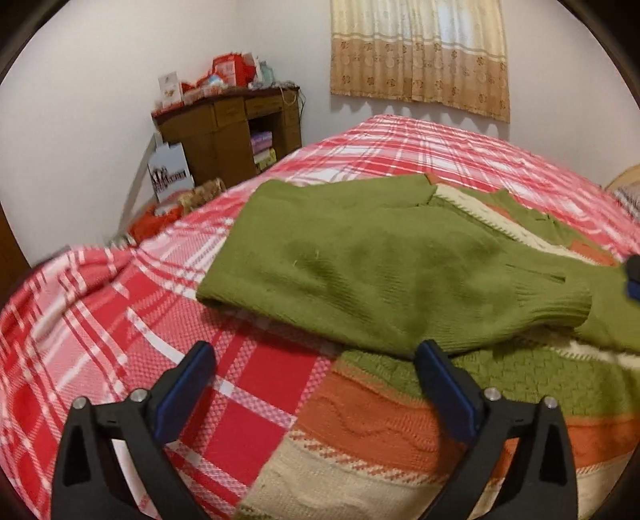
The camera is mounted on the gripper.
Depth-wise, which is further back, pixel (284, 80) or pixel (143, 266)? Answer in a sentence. Between pixel (284, 80) and pixel (143, 266), the greater distance from the camera belongs to pixel (284, 80).
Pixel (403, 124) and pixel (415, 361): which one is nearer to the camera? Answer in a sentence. Of pixel (403, 124) and pixel (415, 361), the shallower in depth is pixel (415, 361).
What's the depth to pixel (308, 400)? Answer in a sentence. Pixel (308, 400) sits 9.2 cm from the camera.
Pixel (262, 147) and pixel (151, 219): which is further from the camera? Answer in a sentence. Of pixel (262, 147) and pixel (151, 219), the one farther from the camera is pixel (262, 147).
